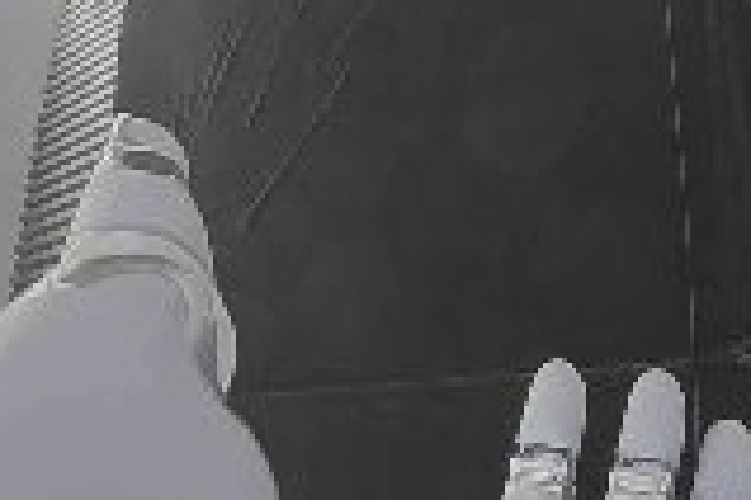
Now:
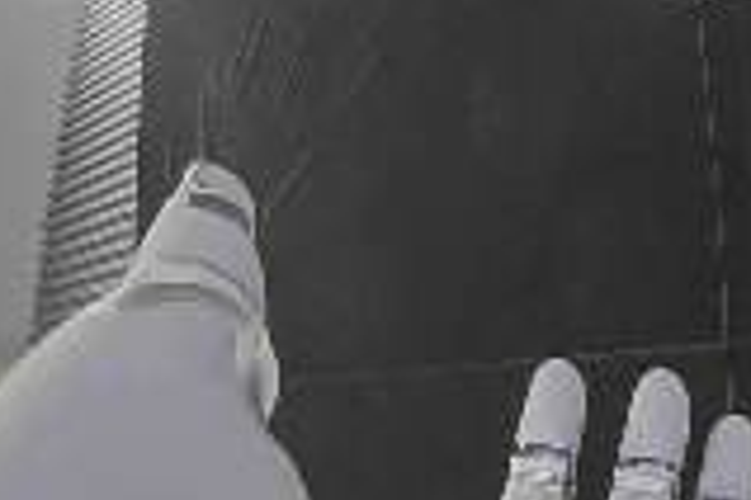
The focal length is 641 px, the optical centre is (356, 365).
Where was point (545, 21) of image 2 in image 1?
[516, 38]
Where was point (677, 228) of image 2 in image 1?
[645, 247]
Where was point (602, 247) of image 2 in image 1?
[569, 265]
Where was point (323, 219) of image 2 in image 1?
[293, 233]
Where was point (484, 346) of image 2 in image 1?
[451, 363]
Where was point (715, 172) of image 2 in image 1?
[683, 191]
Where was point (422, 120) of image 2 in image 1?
[393, 136]
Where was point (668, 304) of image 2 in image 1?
[635, 322]
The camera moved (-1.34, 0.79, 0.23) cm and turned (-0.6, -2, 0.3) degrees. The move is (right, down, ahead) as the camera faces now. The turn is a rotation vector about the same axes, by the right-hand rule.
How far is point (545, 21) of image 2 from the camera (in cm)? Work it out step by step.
Same point in image 1: (516, 38)
Lens distortion: too large to triangulate
Depth by eye: about 82.8 cm
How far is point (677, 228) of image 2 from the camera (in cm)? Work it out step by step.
Same point in image 1: (645, 247)
Lens distortion: too large to triangulate
Depth by eye: about 71.9 cm
